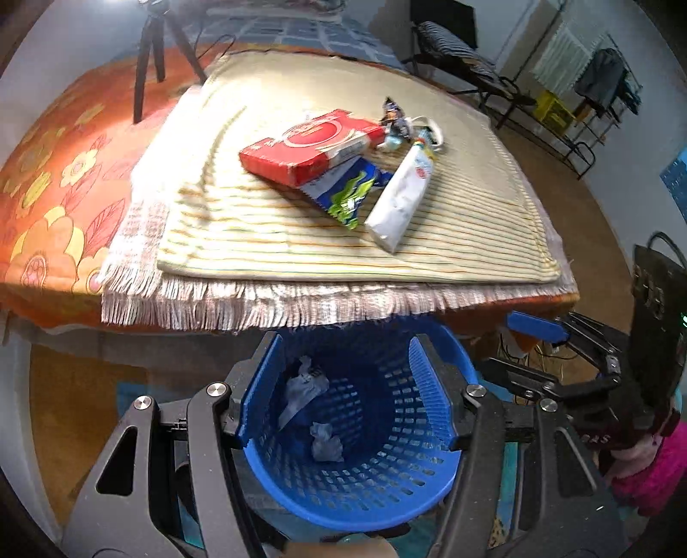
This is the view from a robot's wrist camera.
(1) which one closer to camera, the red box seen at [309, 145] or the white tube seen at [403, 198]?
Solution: The red box
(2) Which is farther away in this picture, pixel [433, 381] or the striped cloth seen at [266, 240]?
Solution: The striped cloth seen at [266, 240]
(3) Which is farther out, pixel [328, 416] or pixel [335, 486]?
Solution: Pixel [328, 416]
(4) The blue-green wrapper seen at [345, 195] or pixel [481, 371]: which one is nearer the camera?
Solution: Pixel [481, 371]
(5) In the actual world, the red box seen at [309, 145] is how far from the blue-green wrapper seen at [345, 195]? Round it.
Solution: 5 centimetres
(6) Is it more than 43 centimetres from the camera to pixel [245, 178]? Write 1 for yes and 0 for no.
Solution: 0
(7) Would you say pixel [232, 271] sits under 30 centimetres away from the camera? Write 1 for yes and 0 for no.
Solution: 1
